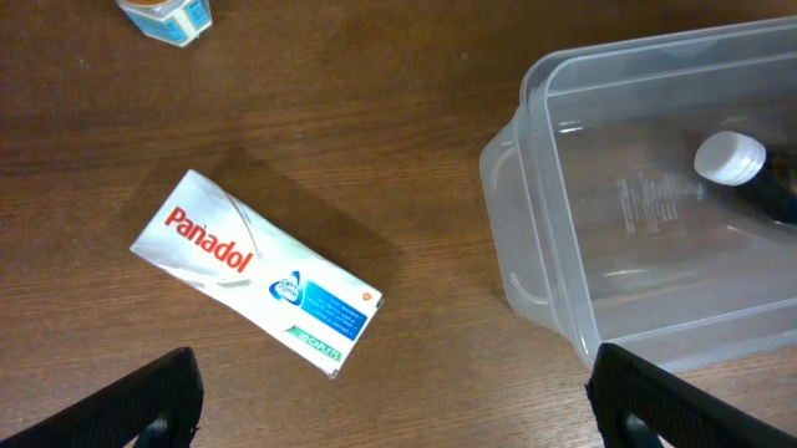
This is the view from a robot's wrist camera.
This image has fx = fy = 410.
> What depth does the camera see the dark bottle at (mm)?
240
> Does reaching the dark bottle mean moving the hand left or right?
right
